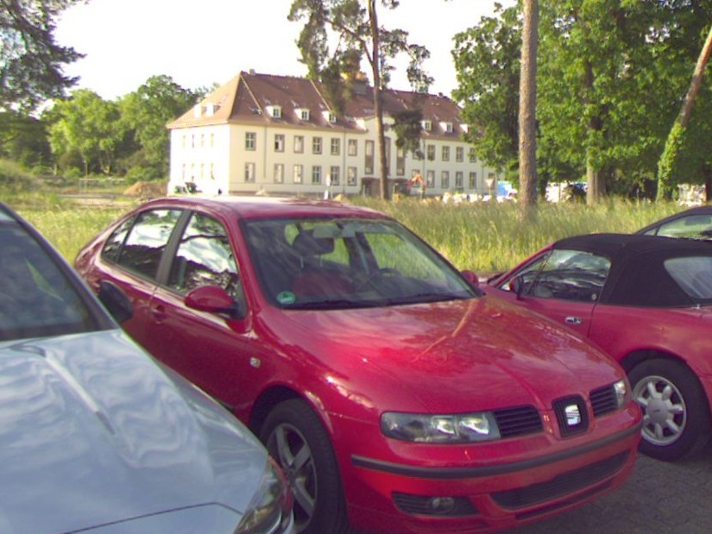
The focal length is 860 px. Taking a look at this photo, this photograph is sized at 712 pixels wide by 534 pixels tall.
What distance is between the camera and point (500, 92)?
7044 cm

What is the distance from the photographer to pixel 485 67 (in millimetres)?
70798

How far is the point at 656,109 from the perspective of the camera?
45.4 m

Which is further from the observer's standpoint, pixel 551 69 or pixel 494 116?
pixel 494 116

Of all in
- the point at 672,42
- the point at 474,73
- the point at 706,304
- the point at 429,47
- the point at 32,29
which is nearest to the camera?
the point at 706,304

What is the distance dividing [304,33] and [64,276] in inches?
2078

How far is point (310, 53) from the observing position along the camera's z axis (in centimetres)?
5514

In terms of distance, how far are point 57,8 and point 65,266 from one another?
46962 mm

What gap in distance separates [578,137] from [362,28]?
18.8 metres

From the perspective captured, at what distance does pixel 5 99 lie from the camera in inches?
1797

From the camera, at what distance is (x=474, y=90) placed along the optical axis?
74627mm

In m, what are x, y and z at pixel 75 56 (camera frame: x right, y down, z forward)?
(-15.05, -10.95, 46.67)

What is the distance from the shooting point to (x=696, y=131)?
44.5 metres

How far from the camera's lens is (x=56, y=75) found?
147 feet

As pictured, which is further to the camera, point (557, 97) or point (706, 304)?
point (557, 97)

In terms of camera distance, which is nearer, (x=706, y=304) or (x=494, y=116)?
(x=706, y=304)

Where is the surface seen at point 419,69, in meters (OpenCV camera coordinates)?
(4.31, -12.85, 56.98)

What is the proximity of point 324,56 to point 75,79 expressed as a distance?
58.1 ft

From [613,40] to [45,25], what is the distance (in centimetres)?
3043

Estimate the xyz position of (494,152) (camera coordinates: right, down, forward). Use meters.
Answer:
(12.49, -9.91, 75.70)

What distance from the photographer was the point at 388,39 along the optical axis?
184ft

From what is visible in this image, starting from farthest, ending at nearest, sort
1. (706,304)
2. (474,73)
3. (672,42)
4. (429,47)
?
(474,73), (429,47), (672,42), (706,304)

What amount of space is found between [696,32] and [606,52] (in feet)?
16.1
